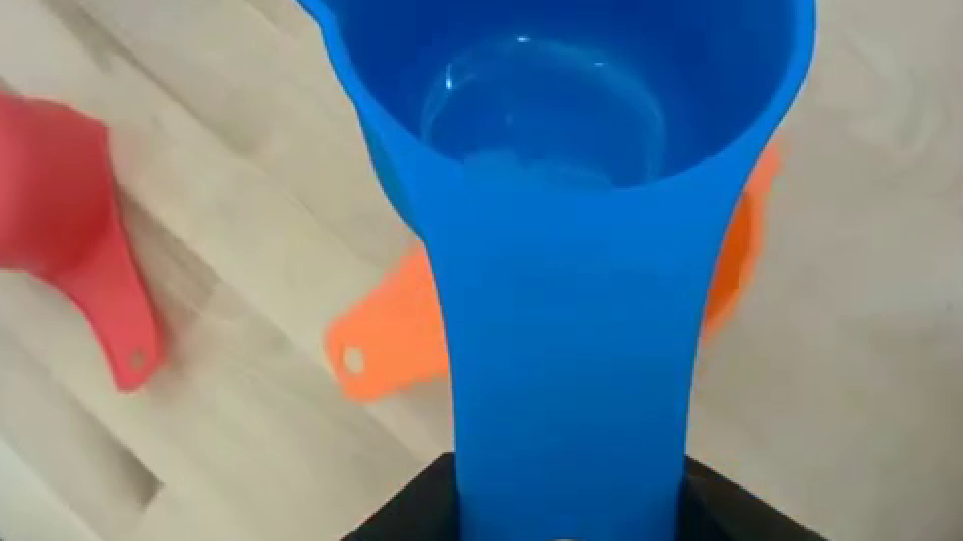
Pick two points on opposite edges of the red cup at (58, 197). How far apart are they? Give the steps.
True span ≈ 7.0 cm
Opposite edges: (7, 269), (106, 131)
Span in the image = √((106 - 7)² + (269 - 131)²) = 170 px
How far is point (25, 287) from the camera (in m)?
0.296
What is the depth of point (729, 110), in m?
0.101
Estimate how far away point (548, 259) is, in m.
0.082
